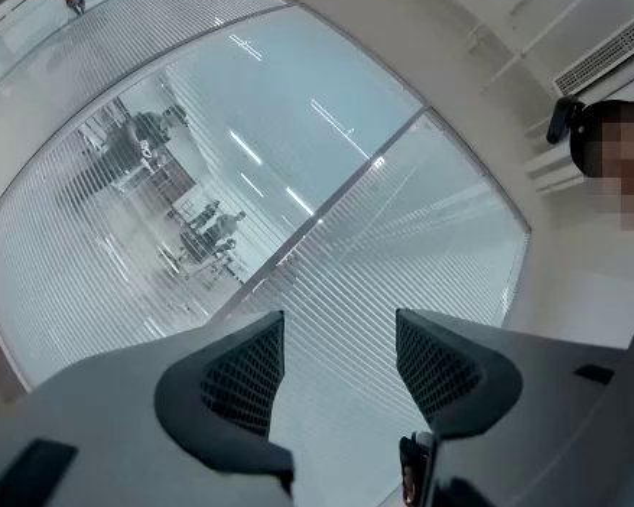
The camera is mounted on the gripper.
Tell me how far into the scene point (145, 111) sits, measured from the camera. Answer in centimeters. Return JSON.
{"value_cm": 63.0}
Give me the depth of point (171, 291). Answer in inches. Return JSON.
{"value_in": 25.3}
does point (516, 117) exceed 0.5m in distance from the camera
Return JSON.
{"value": true}
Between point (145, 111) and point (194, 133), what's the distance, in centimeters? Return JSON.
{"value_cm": 25.5}
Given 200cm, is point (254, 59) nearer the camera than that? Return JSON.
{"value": true}
